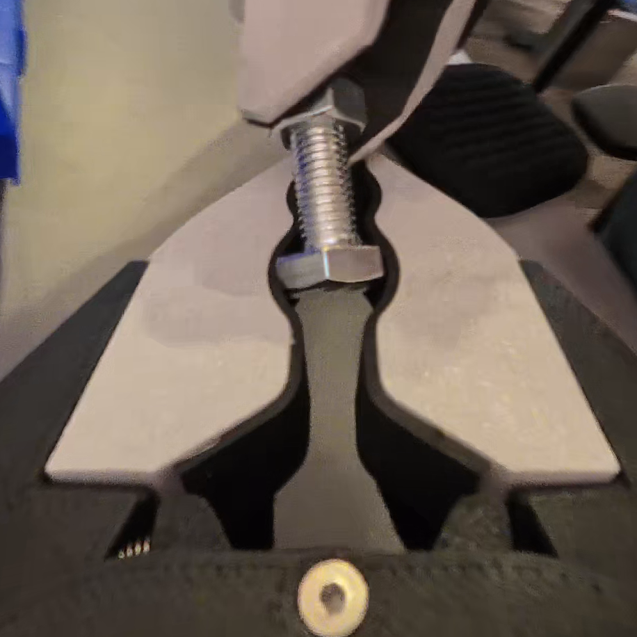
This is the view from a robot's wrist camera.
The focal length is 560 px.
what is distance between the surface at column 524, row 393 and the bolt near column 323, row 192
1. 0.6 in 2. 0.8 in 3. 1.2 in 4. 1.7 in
4
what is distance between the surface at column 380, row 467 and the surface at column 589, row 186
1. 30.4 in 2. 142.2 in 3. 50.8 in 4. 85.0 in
4
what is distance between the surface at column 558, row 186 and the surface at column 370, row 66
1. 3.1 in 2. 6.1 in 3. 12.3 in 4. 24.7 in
3
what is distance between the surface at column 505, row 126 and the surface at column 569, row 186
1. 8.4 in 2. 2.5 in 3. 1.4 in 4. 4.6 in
2
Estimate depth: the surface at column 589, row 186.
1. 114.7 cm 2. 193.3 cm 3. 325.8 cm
2
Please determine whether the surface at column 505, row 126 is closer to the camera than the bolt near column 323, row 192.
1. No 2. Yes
1
